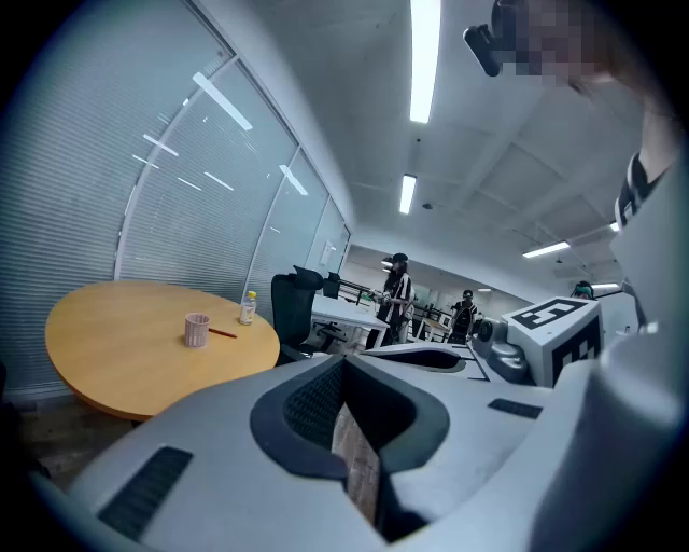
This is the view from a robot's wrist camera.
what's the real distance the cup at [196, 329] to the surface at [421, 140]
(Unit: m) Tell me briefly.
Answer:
Just about 3.26 meters.
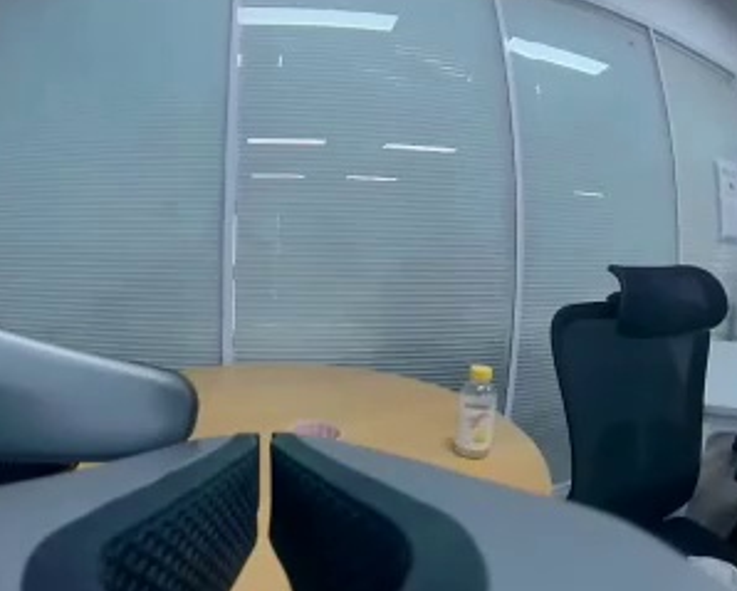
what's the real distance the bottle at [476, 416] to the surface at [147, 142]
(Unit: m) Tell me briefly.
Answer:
Just about 1.23 meters.
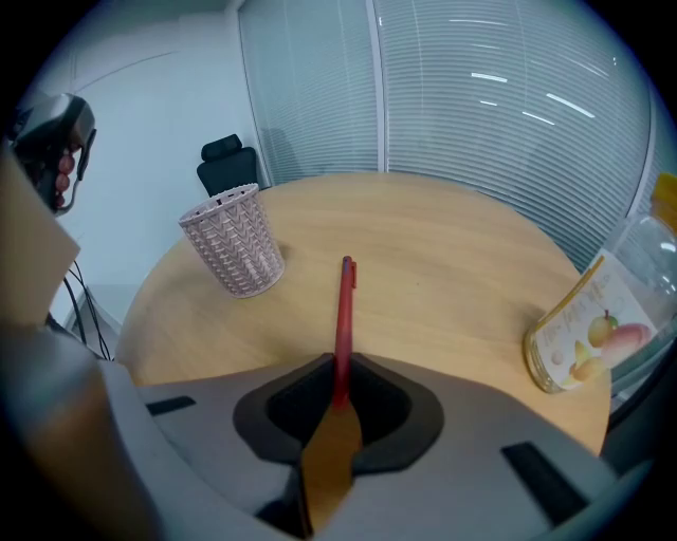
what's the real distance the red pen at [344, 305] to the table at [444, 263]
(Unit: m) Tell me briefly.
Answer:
Just about 0.14 meters.
